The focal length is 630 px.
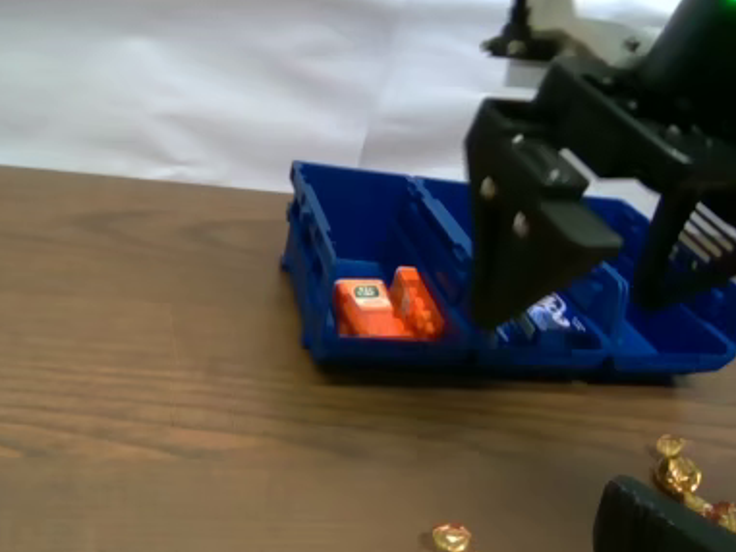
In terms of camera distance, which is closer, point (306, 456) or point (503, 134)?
point (503, 134)

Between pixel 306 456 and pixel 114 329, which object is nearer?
pixel 306 456

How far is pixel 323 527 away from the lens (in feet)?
0.980

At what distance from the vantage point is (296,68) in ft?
1.843

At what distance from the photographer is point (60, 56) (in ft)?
1.659

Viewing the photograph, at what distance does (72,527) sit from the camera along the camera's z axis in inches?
10.26

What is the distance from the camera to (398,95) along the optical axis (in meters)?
0.601

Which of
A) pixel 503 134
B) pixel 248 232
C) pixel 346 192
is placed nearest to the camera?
pixel 503 134

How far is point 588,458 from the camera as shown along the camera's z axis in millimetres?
395

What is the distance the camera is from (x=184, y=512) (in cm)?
28.4

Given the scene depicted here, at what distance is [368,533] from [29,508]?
158 mm

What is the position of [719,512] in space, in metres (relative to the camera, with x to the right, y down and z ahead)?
(0.194, 0.132, 0.376)

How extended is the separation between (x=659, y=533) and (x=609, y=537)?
0.52 inches

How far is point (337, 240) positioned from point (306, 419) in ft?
0.645

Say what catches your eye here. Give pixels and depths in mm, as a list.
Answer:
- white wall (62, 66): 510 mm

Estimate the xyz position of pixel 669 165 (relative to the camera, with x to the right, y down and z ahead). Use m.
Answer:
(0.087, -0.032, 0.196)

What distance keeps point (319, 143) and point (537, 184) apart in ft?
1.383

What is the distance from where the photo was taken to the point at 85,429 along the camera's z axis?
30.8 cm
